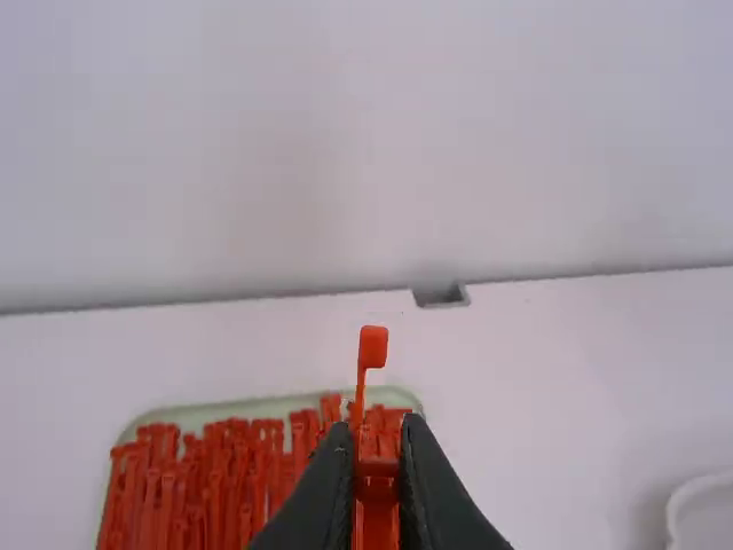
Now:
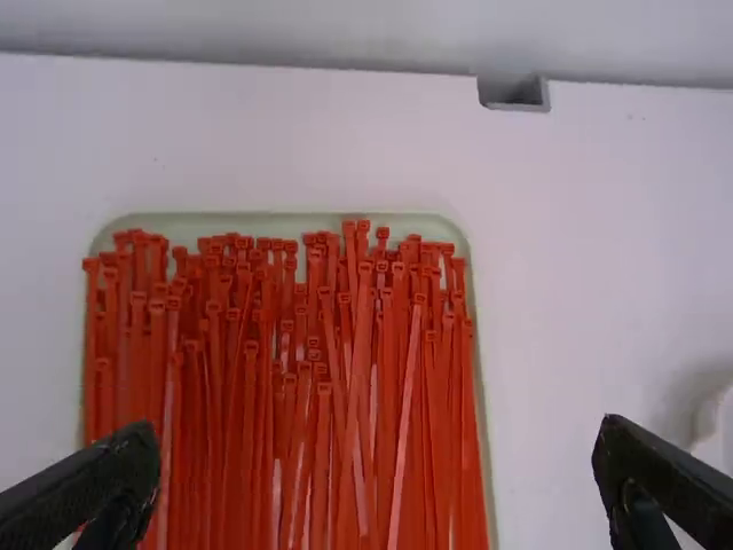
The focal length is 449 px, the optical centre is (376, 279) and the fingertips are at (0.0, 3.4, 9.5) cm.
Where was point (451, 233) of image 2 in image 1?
[408, 400]
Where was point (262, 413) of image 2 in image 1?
out of view
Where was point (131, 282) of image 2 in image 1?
[147, 464]
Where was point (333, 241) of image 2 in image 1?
[313, 415]
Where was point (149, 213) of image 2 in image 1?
[167, 407]
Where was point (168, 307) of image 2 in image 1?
[177, 481]
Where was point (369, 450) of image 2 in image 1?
out of view
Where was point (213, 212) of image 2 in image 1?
[217, 402]
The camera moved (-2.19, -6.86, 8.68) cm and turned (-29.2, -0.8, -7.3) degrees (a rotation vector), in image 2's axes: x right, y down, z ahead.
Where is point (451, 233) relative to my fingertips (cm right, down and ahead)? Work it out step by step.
Same point in image 1: (408, 400)
Lens distortion: small
Without the rotation = (408, 400) rotated by (29.2, 0.8, 7.3) degrees = (413, 170)
Shift in y = 170 − 233 = -63 px
Pixels from centre = 170 − 279 = -109 px
Depth = (focal length × move down − pixels from centre × move ahead) ÷ shift = (449 × (-6.86) − (-109) × 8.68) ÷ (-63) = (-3080.14 − (-946.12)) ÷ (-63) = -2134.02 ÷ (-63) = 33.9 cm
Right of the camera = (x − centre x) × depth ÷ focal length = (451 − 376) × 33.9 ÷ 449 = 5.7 cm
Down from the camera = (y − centre y) × depth ÷ focal length = (233 − 279) × 33.9 ÷ 449 = -3.5 cm
From the fingertips = (right, down, depth) − fingertips = (5.7, -3.5, 33.9) − (0.0, 3.4, 9.5) = (5.7, -6.9, 24.4) cm
Between the fingers? no
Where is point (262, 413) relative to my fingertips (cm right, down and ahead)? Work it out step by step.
Same point in image 1: out of view, so can't triangulate
Depth by eye ≈ 28.6 cm
Right of the camera = (x − centre x) × depth ÷ focal length = (262 − 376) × 28.6 ÷ 449 = -7.3 cm
Down from the camera = (y − centre y) × depth ÷ focal length = (413 − 279) × 28.6 ÷ 449 = 8.5 cm
From the fingertips = (right, down, depth) − fingertips = (-7.3, 8.5, 28.6) − (0.0, 3.4, 9.5) = (-7.3, 5.1, 19.1) cm
Between the fingers? no
